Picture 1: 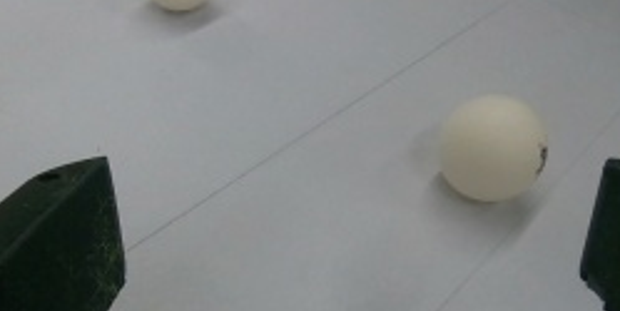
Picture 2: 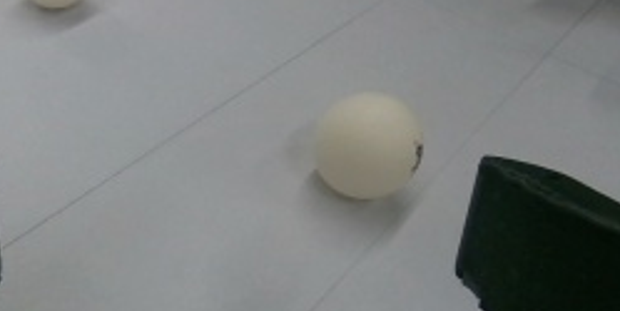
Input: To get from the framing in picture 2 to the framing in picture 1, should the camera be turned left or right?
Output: left
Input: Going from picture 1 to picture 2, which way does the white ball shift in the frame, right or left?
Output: left
